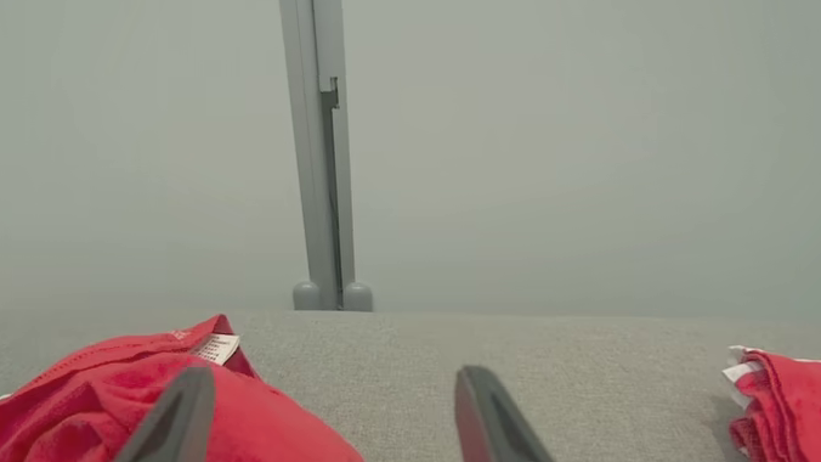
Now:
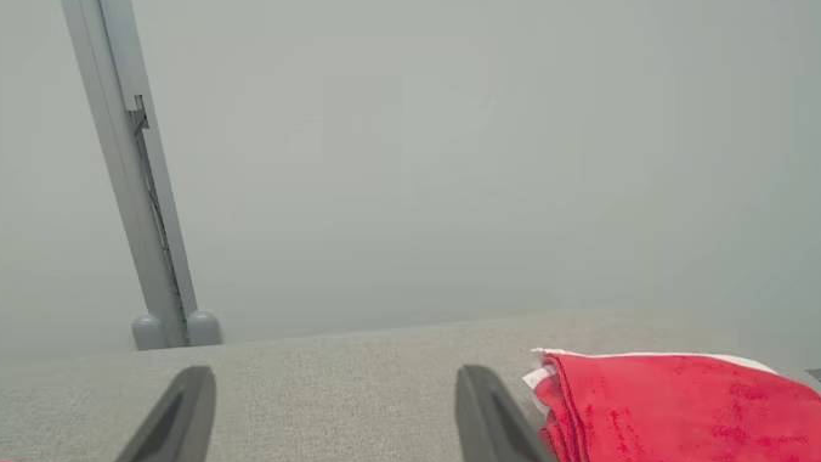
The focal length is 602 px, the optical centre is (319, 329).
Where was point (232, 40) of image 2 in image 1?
[428, 30]
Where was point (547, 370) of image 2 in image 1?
[749, 366]
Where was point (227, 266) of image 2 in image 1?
[389, 243]
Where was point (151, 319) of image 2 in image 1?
[311, 285]
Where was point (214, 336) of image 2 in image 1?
[366, 305]
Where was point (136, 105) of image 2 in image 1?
[330, 86]
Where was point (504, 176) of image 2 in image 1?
[682, 179]
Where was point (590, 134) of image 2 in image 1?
[782, 144]
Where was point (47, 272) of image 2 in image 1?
[226, 233]
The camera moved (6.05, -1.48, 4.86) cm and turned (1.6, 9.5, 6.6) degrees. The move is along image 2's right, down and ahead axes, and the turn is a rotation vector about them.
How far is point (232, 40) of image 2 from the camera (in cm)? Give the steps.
Match in image 1: (428, 30)
Lens distortion: small
Corrected for the turn = (428, 30) rotated by (-1.6, -9.5, -6.6) degrees = (293, 49)
Parallax in x = 293 − 232 = 61 px
Pixels from centre = 293 − 319 = -26 px
Depth = (focal length × move right − pixels from centre × move ahead) / parallax = (602 × 6.05 − (-26) × 4.86) / 61 = (3642.1 − (-126.36)) / 61 = 3768.46 / 61 = 61.8 cm
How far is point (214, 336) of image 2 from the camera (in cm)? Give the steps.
Match in image 1: (366, 305)
Lens distortion: small
Corrected for the turn = (366, 305) rotated by (-1.6, -9.5, -6.6) degrees = (264, 322)
Parallax in x = 264 − 214 = 50 px
Pixels from centre = 264 − 319 = -55 px
Depth = (focal length × move right − pixels from centre × move ahead) / parallax = (602 × 6.05 − (-55) × 4.86) / 50 = (3642.1 − (-267.3)) / 50 = 3909.4 / 50 = 78.2 cm
